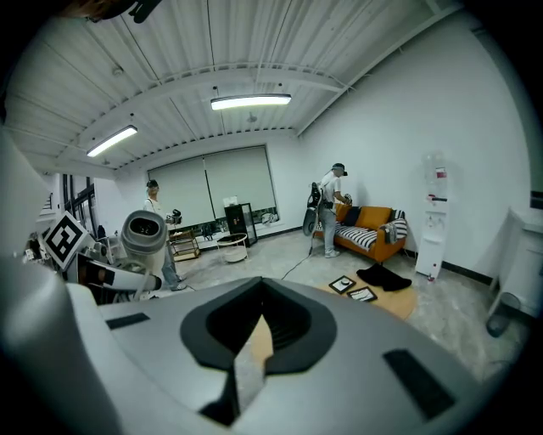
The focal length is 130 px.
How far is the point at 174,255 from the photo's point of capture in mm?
2755

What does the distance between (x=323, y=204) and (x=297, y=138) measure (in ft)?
8.271

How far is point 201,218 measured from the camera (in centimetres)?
319.2

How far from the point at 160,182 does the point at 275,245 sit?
3466 millimetres

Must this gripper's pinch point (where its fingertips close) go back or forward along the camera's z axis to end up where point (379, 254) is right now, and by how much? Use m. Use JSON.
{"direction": "forward", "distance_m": 1.045}

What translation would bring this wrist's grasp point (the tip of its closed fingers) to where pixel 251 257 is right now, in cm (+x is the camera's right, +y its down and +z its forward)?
(-25.9, 74.0, 229.3)

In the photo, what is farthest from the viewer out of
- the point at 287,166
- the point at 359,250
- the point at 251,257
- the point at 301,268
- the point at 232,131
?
the point at 287,166

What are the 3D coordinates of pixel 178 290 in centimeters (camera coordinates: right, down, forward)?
(-132.7, 112.4, 158.6)

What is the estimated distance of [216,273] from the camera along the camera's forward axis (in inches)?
78.93

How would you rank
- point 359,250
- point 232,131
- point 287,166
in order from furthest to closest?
point 287,166 → point 232,131 → point 359,250

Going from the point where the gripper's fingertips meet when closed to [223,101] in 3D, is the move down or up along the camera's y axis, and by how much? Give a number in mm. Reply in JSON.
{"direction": "up", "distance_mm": 1570}

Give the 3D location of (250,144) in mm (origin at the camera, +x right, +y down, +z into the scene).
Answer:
(-382, -1902, 3081)

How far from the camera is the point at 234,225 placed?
2.946m

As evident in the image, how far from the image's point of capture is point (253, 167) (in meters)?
3.302

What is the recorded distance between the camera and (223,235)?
314.3cm

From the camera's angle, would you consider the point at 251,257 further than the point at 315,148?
No

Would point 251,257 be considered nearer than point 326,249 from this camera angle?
No

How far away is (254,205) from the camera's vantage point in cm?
340.7

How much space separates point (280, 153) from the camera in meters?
3.223

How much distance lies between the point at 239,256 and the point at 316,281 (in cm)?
142.7

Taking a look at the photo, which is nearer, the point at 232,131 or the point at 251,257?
the point at 251,257

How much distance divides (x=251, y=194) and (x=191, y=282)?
243.2 cm

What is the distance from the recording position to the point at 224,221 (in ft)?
10.873

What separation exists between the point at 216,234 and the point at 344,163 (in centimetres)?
333.0

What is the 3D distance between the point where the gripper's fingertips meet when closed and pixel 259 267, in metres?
2.047

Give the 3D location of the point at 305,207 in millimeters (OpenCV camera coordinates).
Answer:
(1137, -253, 3498)

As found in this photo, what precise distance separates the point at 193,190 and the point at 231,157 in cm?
131.7
